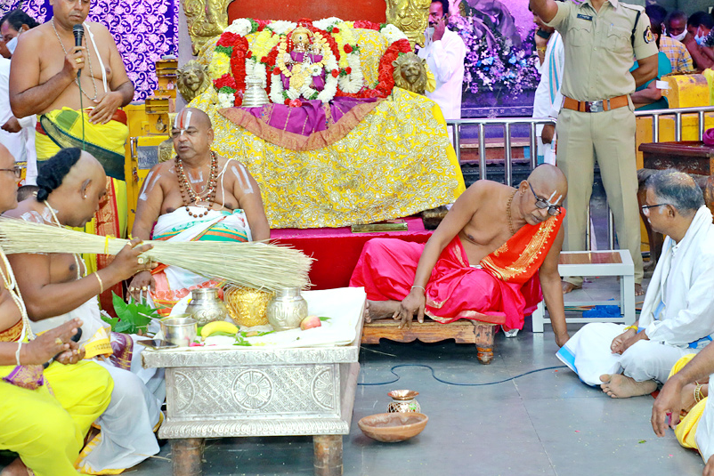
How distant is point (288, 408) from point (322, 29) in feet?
14.4

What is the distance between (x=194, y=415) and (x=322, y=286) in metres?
2.50

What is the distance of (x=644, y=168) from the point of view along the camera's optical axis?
24.6 feet

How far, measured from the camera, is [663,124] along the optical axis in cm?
900

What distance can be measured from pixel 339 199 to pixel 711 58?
6212mm

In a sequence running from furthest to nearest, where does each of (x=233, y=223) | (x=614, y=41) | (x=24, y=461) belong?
(x=614, y=41) > (x=233, y=223) > (x=24, y=461)

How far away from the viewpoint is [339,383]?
396cm

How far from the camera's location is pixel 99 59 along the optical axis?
5.78m

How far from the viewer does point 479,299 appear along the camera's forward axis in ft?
17.8

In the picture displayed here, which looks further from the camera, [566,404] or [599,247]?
[599,247]

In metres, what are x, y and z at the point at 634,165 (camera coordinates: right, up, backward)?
(1.99, 0.52, -6.82)

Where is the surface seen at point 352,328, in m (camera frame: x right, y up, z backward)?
(-0.02, -0.38, -3.93)

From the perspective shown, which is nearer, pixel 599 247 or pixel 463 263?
pixel 463 263

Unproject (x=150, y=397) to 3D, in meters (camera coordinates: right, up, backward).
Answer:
(-0.94, -0.73, -4.30)

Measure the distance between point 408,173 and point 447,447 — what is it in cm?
302

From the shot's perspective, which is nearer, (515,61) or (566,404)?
(566,404)

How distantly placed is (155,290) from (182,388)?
1.32 metres

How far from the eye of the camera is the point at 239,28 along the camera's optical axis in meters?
7.59

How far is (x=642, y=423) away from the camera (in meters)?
4.37

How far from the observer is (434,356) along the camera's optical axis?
5673 mm

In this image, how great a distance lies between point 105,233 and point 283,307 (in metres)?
2.32

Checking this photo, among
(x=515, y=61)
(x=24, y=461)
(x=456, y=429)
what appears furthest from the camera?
(x=515, y=61)

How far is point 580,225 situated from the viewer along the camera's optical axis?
22.7ft
